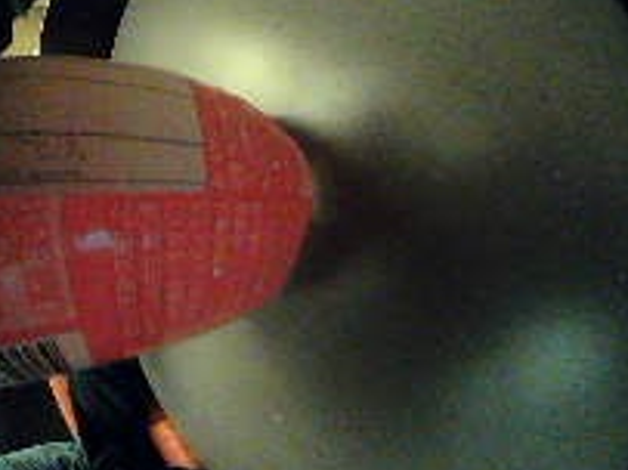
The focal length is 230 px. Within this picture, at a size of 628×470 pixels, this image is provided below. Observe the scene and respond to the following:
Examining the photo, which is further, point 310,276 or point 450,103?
point 310,276

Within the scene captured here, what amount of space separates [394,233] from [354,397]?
0.064 meters

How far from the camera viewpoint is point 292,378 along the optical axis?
0.094 metres

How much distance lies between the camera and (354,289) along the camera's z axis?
78mm

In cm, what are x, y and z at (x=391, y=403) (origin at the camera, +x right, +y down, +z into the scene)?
(3.1, 6.0, 7.2)

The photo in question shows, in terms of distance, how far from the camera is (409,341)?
2.72 inches

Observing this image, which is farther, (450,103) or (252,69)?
(252,69)

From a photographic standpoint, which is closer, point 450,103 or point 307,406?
point 450,103

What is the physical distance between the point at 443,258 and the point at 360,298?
0.097 feet

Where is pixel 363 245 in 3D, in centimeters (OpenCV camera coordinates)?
(1.6, 0.3, 7.6)

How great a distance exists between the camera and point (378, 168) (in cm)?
7.1

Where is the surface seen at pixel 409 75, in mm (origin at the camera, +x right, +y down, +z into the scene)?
(31, -48, 61)

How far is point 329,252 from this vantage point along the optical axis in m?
0.082

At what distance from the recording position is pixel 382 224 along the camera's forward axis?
0.072 meters

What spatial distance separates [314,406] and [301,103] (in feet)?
0.417

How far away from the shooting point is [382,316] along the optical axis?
7.4cm

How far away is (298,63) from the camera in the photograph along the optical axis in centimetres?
8.2

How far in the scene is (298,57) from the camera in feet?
0.268

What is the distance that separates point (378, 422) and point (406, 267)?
6.2 centimetres
